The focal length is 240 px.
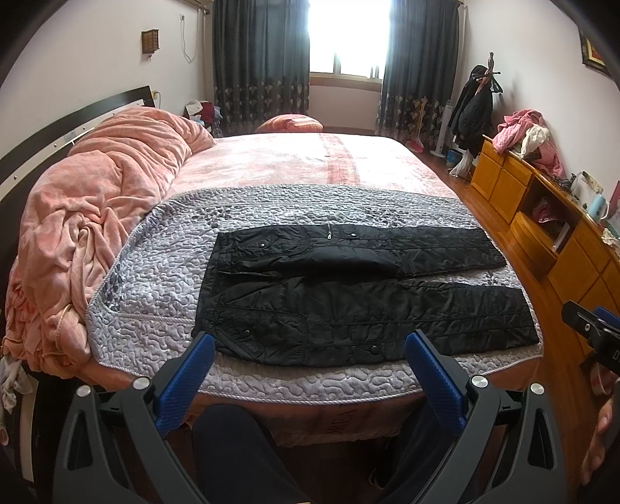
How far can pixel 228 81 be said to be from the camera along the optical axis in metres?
2.449

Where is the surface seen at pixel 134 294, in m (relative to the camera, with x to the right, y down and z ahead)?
(-0.485, 0.086, 0.529)

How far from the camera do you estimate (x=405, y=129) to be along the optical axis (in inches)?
123.69

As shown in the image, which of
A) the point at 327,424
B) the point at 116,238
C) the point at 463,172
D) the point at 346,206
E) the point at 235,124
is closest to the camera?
the point at 327,424

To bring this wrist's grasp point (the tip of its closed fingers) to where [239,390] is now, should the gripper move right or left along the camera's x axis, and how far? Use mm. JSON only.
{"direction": "left", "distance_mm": 137}

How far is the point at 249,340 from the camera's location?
0.456 meters

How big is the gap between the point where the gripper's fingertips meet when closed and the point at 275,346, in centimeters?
35.5

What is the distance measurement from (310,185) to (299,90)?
267.0 cm

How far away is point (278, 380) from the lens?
427 mm

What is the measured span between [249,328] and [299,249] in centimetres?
26.2

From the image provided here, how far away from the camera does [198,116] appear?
196.7cm

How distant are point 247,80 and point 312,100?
0.998 meters

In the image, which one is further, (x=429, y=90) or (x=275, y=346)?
(x=429, y=90)

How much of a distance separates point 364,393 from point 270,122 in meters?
2.273

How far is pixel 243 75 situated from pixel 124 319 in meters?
3.373

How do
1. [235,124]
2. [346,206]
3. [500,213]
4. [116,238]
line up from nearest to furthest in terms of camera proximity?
[116,238], [346,206], [500,213], [235,124]

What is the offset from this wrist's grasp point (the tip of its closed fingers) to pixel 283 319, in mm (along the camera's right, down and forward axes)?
(-54, 85, 362)

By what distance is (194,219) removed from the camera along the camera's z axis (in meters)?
0.773

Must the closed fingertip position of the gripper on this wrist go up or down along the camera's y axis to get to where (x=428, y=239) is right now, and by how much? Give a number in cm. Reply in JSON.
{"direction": "up", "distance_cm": 11.3}

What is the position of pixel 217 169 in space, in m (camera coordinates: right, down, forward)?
(-0.480, -0.489, 1.112)

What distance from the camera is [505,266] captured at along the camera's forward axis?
67.9 cm

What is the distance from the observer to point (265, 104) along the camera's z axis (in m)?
2.789

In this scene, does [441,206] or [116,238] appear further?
[441,206]

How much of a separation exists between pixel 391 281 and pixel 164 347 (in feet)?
1.928

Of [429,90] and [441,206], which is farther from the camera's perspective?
[429,90]

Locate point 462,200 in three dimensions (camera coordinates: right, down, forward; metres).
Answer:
(1.669, -0.684, 2.137)

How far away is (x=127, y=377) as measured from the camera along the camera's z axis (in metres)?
0.387
